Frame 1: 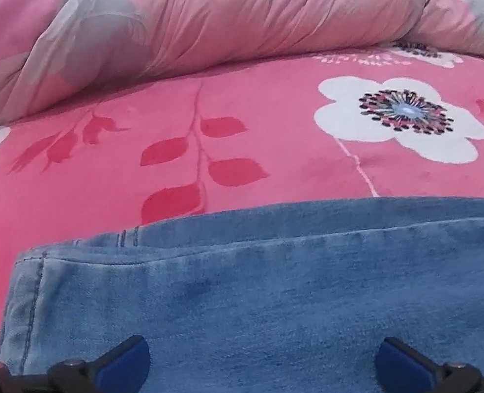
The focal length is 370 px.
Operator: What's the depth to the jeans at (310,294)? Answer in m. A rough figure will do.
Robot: The estimated depth of the jeans at (310,294) from the camera is 0.16m.
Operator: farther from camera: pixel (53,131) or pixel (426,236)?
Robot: Of the pair pixel (53,131) and pixel (426,236), the one farther out is pixel (53,131).
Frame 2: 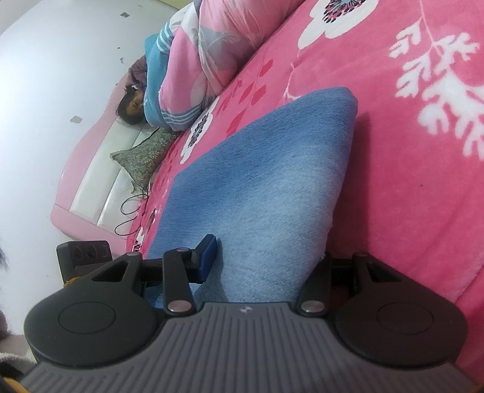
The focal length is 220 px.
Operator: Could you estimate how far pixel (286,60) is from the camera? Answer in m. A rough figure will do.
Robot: The range from the camera to pixel (286,60) is 0.34m.
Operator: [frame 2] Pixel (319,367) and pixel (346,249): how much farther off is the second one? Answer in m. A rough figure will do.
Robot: Relative to the camera, pixel (346,249) is deeper than pixel (319,367) by 0.07m.
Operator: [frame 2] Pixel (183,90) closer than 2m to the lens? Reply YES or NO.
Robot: YES
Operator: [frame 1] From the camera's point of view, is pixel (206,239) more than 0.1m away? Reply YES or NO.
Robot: YES
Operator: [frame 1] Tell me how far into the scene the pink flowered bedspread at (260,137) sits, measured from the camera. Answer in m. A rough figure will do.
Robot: The distance between the lens and the pink flowered bedspread at (260,137) is 0.37m.
